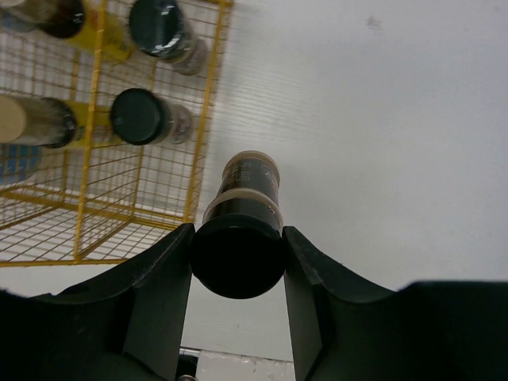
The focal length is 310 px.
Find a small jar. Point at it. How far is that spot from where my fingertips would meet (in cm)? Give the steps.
Where the fingertips would meet: pixel (239, 231), depth ≈ 14.9 cm
Small jar: pixel (144, 119), depth ≈ 22.0 cm
Forward = object depth - fingertip depth = 22.0 - 14.9 = 7.1 cm
Right of the fingertips ≈ -7.0 cm
Down from the fingertips ≈ -7.1 cm
Straight-line distance = √(forward² + right² + down²) = √(7.1² + (-7.0)² + (-7.1)²) = 12.2 cm
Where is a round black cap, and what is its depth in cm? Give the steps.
Pixel: (236, 250)
Edges: (237, 214), (237, 298)
Apparent size = 298 - 214 = 84 px
Real size ≈ 3.7 cm
Depth = focal length · real size / apparent size = 310 · 3.7 / 84 = 13.7 cm
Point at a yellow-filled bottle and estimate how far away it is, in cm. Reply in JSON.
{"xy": [69, 20], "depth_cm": 20.2}
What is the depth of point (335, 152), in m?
0.372
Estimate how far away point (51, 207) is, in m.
0.332
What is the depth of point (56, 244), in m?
0.379
